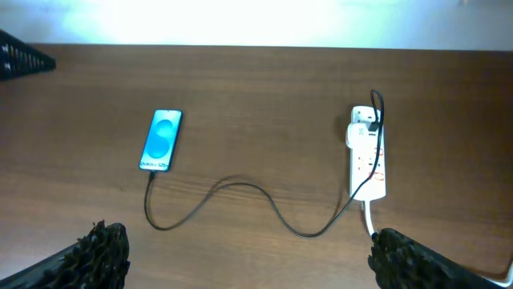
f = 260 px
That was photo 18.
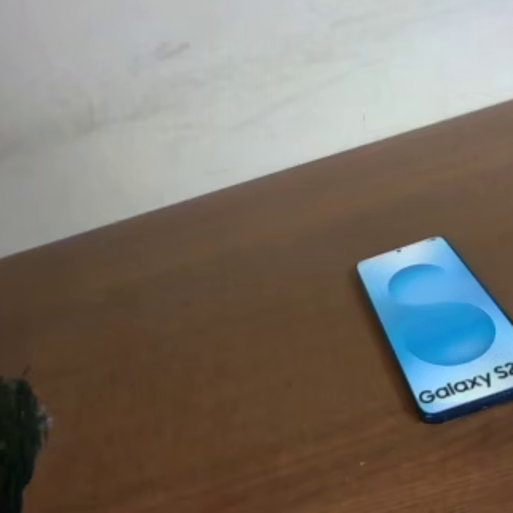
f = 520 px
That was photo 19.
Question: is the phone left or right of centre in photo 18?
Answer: left

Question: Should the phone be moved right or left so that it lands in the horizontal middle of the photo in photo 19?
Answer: left

